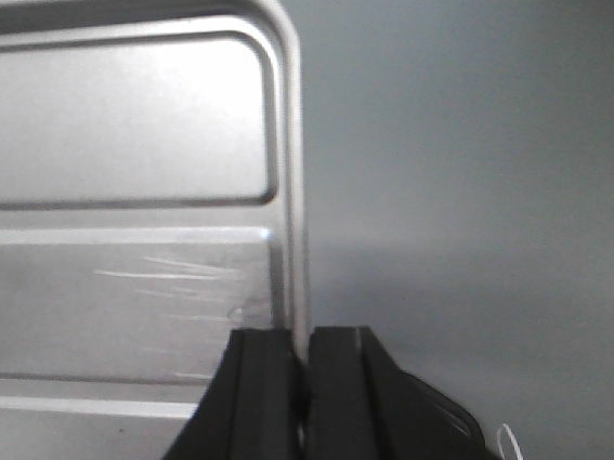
The camera is separated from the surface at (x=528, y=265) by 92.5 centimetres.
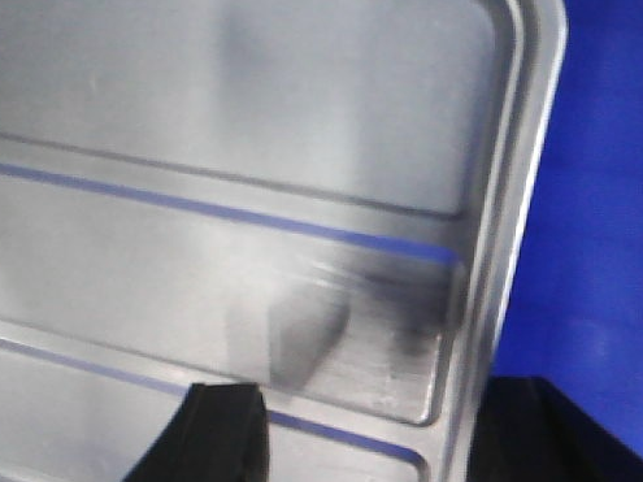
The camera is separated from the surface at (x=405, y=14) by 12.0 centimetres.
